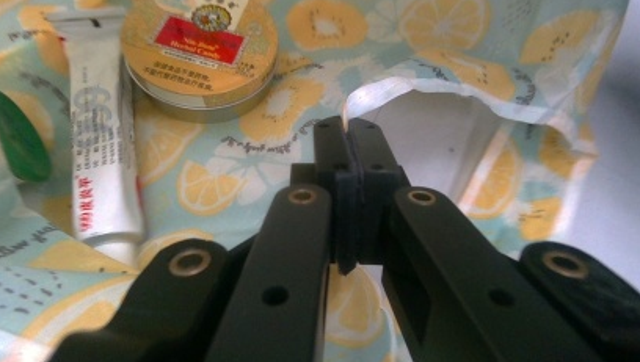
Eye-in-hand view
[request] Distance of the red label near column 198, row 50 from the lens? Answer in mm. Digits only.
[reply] 173
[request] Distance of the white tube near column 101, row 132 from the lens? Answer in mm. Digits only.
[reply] 152
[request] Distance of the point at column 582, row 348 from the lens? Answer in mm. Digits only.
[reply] 42
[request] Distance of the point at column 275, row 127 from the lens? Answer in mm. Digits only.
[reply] 184
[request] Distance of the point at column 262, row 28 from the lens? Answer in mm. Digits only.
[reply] 183
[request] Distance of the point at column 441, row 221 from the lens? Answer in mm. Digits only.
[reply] 68
